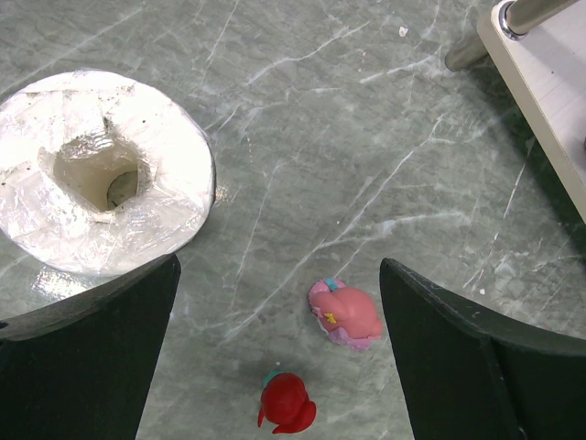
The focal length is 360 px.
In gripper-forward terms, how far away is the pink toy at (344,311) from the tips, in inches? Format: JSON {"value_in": 1.2}
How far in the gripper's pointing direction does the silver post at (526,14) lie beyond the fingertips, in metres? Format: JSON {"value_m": 0.210}
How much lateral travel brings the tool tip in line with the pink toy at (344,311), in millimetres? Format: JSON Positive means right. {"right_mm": 42}
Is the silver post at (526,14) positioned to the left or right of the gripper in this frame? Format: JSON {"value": "right"}
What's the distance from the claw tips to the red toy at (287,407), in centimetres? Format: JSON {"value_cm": 14.3}
